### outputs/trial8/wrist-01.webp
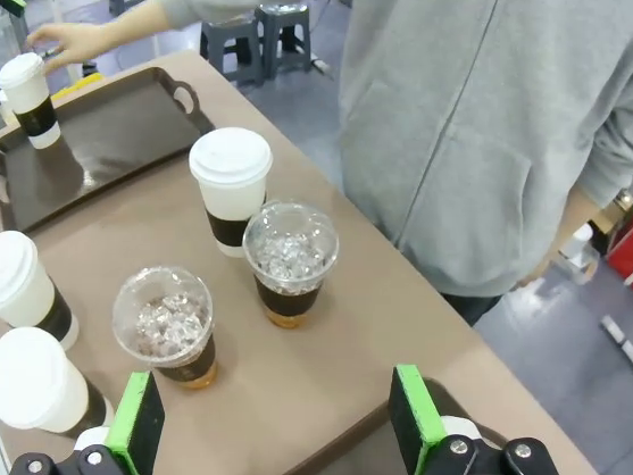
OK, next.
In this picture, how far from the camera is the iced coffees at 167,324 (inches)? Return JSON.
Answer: {"answer_in": 12.1}
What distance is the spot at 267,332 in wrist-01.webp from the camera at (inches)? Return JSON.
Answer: {"answer_in": 19.2}
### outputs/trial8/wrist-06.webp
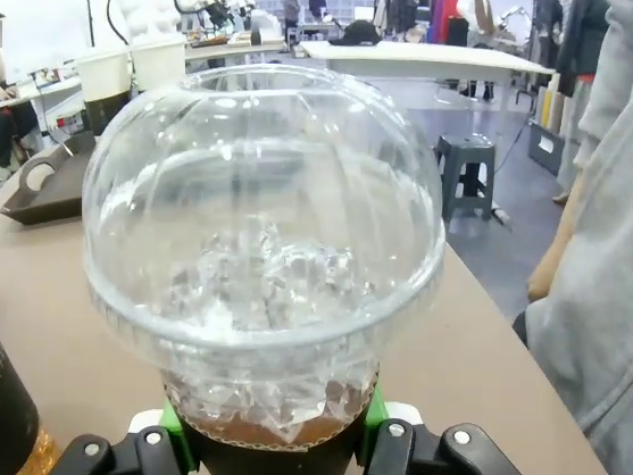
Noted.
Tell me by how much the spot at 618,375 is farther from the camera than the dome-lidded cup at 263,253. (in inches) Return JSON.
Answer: {"answer_in": 4.7}
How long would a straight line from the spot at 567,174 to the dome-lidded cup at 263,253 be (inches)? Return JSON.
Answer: {"answer_in": 106.8}
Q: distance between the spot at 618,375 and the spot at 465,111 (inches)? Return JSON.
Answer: {"answer_in": 178.9}
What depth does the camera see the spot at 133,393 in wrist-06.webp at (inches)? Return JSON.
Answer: {"answer_in": 8.9}
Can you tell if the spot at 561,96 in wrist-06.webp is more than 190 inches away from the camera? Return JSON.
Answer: {"answer": false}
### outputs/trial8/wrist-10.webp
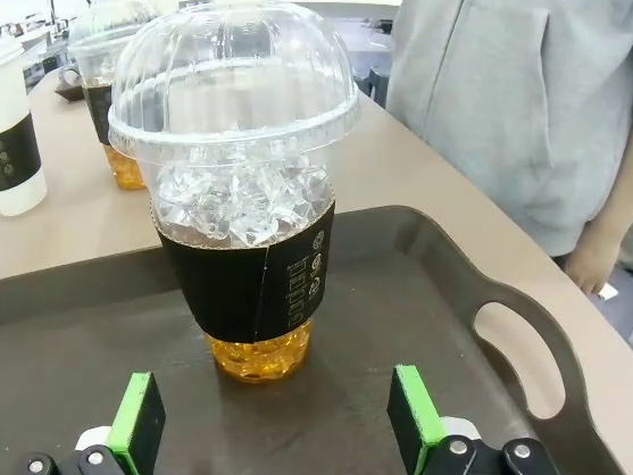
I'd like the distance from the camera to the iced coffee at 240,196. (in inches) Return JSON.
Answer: {"answer_in": 5.2}
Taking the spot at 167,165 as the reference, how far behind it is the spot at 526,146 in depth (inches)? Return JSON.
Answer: {"answer_in": 11.1}
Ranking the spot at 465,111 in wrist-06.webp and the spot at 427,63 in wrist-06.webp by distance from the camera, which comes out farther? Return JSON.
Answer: {"answer": "spot at 465,111 in wrist-06.webp"}
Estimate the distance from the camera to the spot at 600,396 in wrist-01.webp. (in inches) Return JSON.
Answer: {"answer_in": 52.5}
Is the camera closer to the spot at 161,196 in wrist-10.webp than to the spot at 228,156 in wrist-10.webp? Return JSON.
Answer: {"answer": false}
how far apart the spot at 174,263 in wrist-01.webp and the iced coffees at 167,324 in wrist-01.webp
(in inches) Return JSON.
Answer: {"answer_in": 9.4}
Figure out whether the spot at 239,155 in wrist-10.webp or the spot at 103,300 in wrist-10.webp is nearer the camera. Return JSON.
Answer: {"answer": "spot at 239,155 in wrist-10.webp"}
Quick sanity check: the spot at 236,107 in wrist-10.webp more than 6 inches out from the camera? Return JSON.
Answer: {"answer": false}
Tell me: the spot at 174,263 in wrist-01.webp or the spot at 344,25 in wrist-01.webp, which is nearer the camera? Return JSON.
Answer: {"answer": "spot at 174,263 in wrist-01.webp"}
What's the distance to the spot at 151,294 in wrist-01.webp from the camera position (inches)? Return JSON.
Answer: {"answer_in": 12.7}
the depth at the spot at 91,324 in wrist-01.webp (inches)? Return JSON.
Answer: {"answer_in": 18.5}
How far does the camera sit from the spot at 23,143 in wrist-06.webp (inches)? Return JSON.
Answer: {"answer_in": 101.5}
